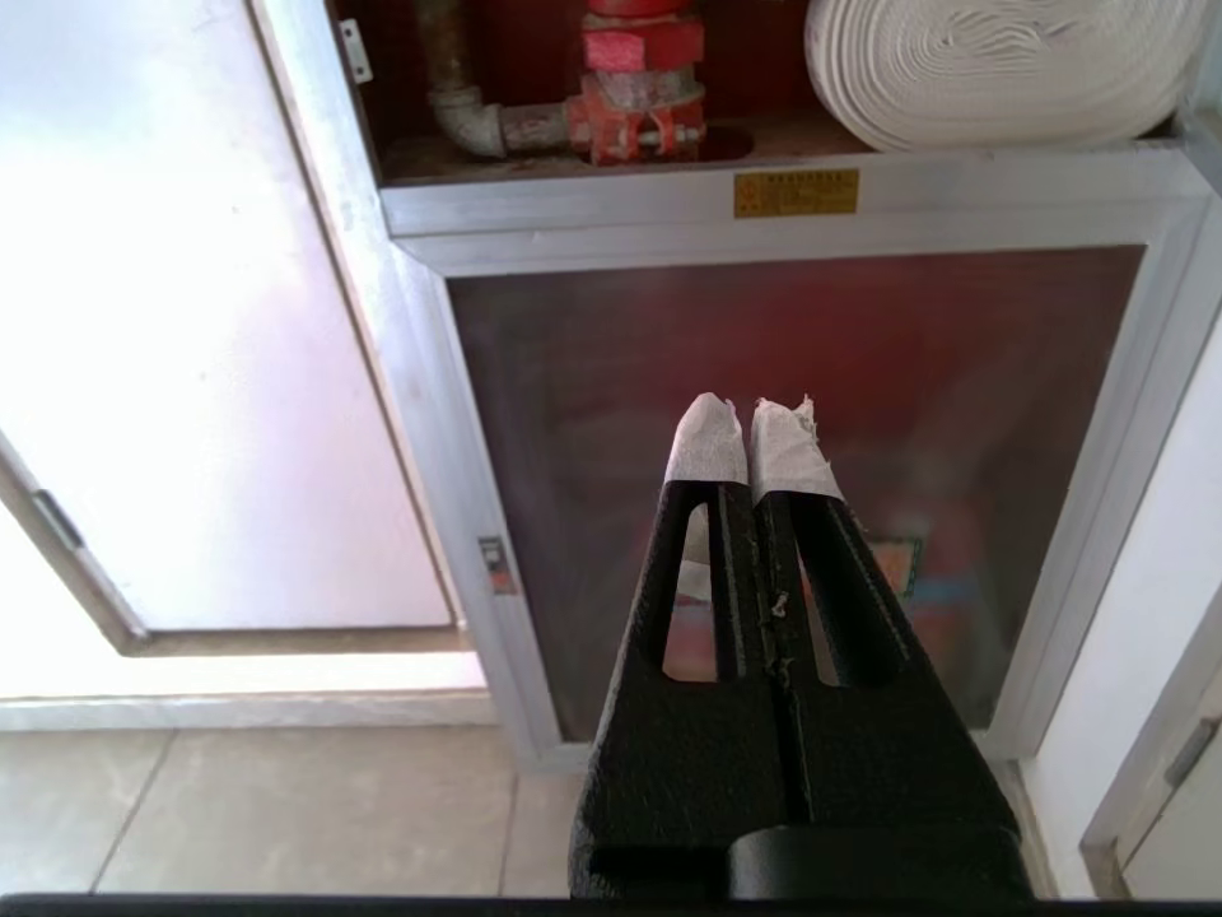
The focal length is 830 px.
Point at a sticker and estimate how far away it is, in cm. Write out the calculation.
Pixel: (814, 192)
Endpoints: (734, 195), (857, 190)
Size in the image = sqrt((857 - 734)**2 + (195 - 190)**2) = 123 px
Physical size ~ 9.1 cm
Depth = focal length * physical size / size in the image = 830 * 9.1 / 123 = 61.4 cm
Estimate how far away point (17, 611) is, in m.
1.233
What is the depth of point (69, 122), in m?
0.809
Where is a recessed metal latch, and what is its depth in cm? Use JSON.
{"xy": [349, 49], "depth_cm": 57.7}
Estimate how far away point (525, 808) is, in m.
1.274
